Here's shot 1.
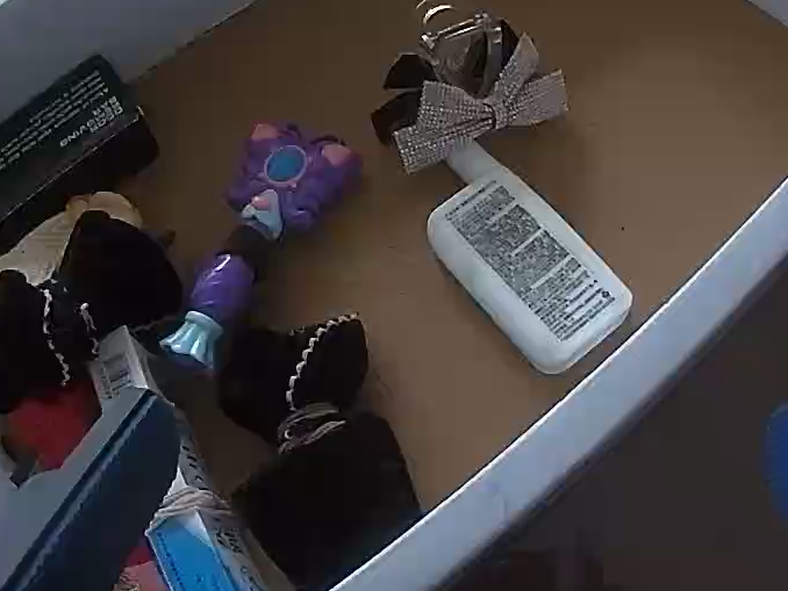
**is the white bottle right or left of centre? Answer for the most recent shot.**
right

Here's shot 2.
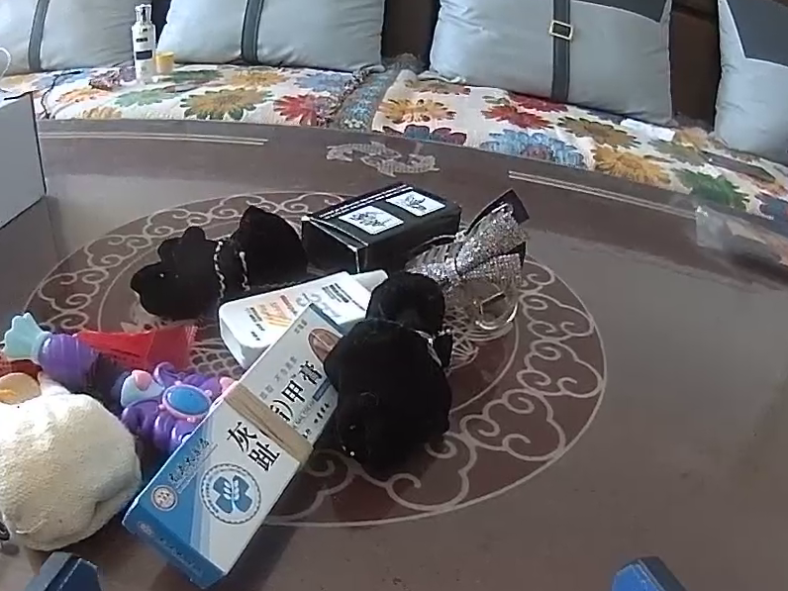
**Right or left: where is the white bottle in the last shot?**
left

